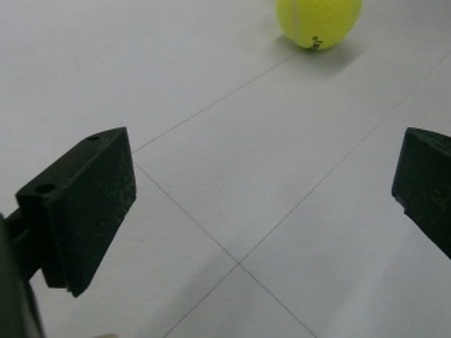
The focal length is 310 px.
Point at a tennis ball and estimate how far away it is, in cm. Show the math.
Position in the image: (315, 21)
Edge pixels: (280, 25), (352, 25)
Apparent span = 352 − 280 = 72 px
Real span ≈ 5.4 cm
Depth = focal length × real span ÷ apparent span = 310 × 5.4 ÷ 72 = 23.2 cm
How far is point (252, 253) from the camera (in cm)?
13.9
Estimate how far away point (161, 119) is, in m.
0.193
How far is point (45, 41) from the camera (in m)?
0.256
